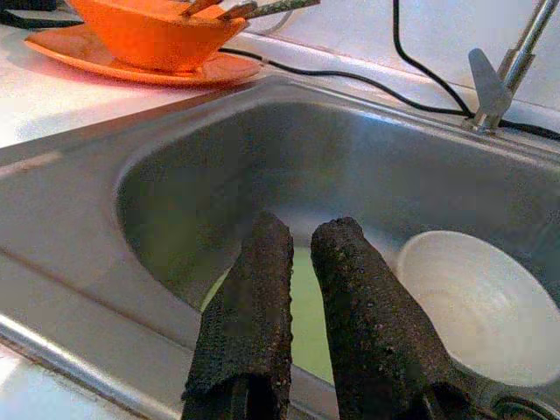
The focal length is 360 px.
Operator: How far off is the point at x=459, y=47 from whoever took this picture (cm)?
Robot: approximately 41.6 centimetres
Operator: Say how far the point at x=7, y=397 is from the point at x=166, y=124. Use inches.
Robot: approximately 7.5 inches
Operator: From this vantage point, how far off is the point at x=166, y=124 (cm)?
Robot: approximately 24.2 centimetres
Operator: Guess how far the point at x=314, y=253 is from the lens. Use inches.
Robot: approximately 3.9 inches
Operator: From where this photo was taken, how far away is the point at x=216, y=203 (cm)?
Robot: approximately 30.3 centimetres
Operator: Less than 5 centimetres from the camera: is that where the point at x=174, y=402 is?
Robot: no
